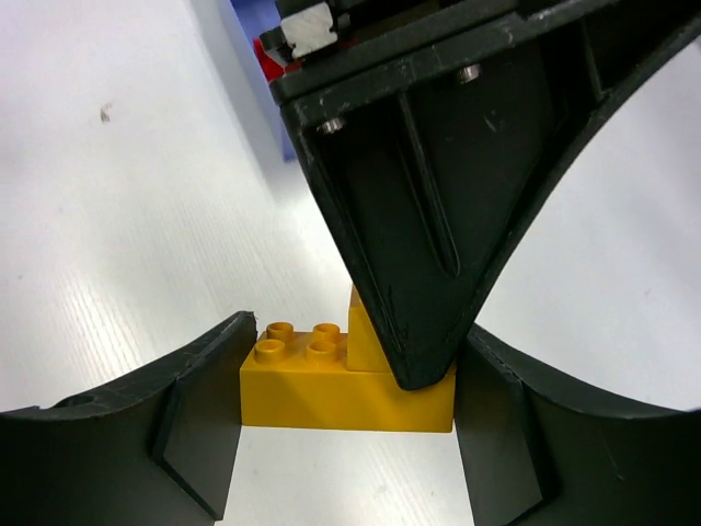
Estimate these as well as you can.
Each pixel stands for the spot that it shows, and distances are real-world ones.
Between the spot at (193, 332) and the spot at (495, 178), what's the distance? approx. 10.6 in
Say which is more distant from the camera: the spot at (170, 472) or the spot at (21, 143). the spot at (21, 143)
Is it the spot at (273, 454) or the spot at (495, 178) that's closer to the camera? the spot at (495, 178)
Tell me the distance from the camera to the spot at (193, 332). approx. 12.4 in
